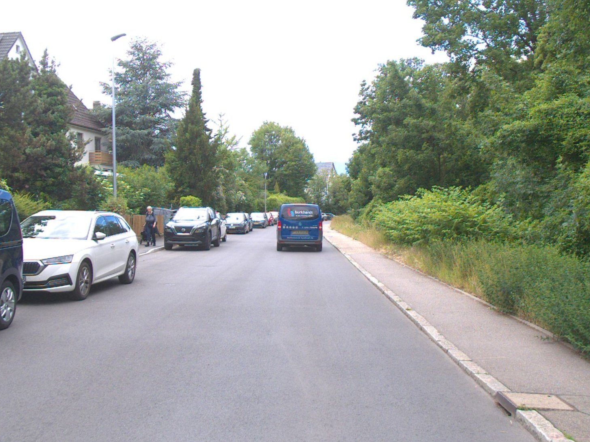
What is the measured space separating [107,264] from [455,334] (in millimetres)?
6830

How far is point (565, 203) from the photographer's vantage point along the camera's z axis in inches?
584

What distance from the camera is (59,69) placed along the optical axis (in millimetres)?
25559

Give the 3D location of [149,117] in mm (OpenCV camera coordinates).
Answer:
(-13910, -9445, 62355)

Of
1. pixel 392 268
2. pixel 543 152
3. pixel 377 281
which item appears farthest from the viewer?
pixel 392 268

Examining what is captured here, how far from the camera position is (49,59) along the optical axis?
1015 inches

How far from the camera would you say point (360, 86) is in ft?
205

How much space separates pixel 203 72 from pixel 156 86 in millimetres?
9327

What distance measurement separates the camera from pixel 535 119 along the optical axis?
16759 millimetres

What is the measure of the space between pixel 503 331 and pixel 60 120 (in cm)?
2164

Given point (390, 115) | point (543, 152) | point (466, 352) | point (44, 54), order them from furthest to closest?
1. point (390, 115)
2. point (44, 54)
3. point (543, 152)
4. point (466, 352)

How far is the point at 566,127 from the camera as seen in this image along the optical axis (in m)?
16.0

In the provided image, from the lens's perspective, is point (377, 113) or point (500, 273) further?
point (377, 113)

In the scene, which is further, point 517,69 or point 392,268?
point 517,69

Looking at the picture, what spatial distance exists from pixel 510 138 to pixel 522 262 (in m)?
7.89

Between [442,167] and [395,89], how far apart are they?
517 centimetres

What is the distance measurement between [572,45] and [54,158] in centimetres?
1902

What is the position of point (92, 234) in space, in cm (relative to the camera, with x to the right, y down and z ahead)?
(-368, 24, 1182)

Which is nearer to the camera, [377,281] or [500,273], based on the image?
[500,273]

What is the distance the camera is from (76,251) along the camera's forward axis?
11007mm

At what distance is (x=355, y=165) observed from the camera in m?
69.9

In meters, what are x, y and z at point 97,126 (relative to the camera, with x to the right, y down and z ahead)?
(-18.59, -8.51, 61.22)

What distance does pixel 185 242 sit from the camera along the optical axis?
26.1 m
